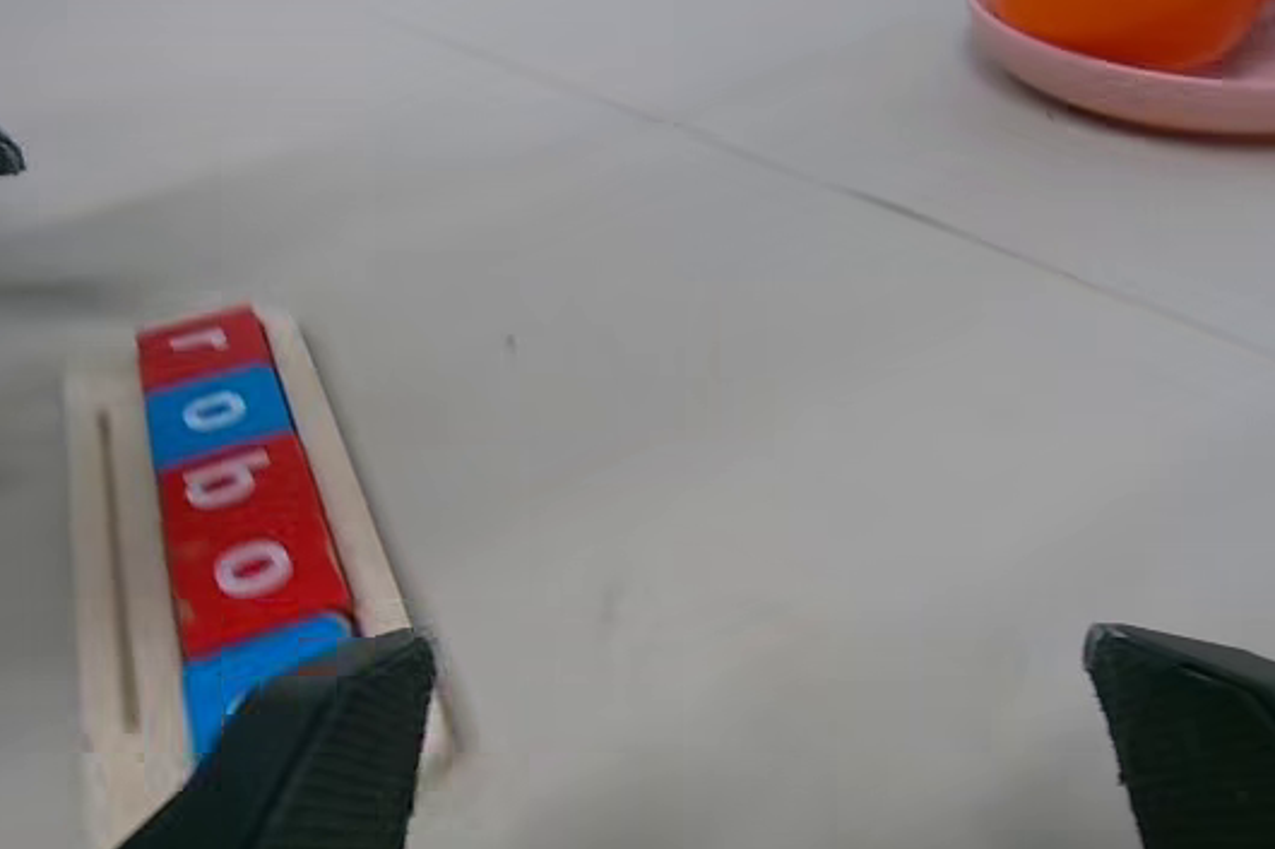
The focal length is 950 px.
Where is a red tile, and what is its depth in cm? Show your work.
Pixel: (215, 342)
Endpoints: (141, 361), (263, 332)
Apparent size = √((263 - 141)² + (361 - 332)²) = 125 px
Real size ≈ 3.2 cm
Distance = focal length · real size / apparent size = 950 · 3.2 / 125 = 24.3 cm
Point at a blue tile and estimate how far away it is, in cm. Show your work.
Pixel: (210, 414)
Endpoints: (149, 434), (279, 391)
Apparent size = √((279 - 149)² + (434 - 391)²) = 137 px
Real size ≈ 3.2 cm
Distance = focal length · real size / apparent size = 950 · 3.2 / 137 = 22.2 cm
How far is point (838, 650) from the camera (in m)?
0.183
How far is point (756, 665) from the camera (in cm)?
18.2
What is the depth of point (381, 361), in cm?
26.3
